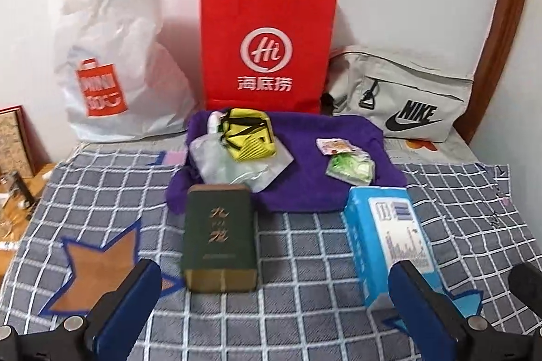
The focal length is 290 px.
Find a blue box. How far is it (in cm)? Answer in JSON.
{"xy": [392, 232], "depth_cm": 32.6}
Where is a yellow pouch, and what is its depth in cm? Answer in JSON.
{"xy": [247, 138], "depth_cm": 38.9}
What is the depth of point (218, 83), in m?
0.497
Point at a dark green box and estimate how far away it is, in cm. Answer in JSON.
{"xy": [219, 237], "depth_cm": 29.6}
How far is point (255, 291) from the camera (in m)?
0.319
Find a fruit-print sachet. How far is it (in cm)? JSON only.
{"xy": [334, 145], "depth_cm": 48.0}
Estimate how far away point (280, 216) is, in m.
0.403
